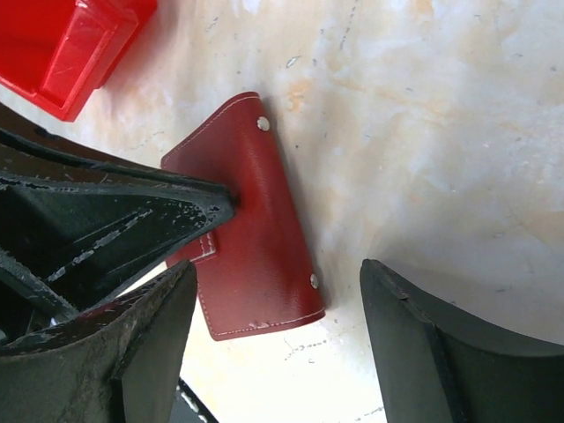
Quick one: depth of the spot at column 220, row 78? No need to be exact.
20 cm
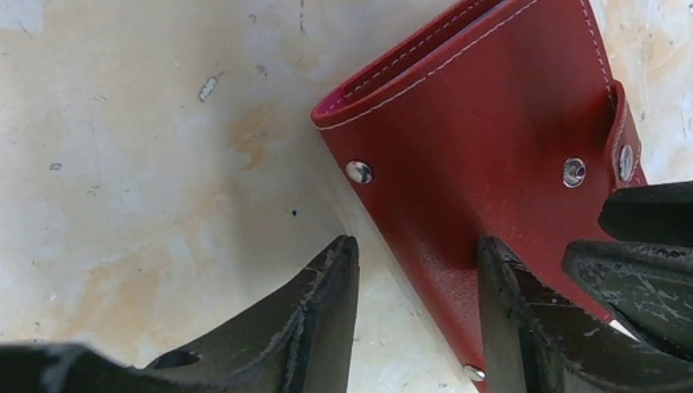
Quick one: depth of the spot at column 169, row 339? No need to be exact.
14 cm
